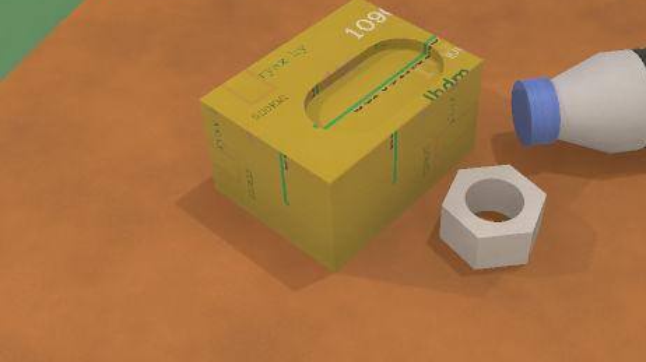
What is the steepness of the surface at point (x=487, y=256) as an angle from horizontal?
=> 90 deg.
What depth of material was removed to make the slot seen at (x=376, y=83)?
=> 0.5cm.
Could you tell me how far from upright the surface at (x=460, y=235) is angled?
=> 0 deg.
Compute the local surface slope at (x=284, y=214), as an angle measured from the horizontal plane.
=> 90 deg.
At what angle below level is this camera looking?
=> 46 deg.
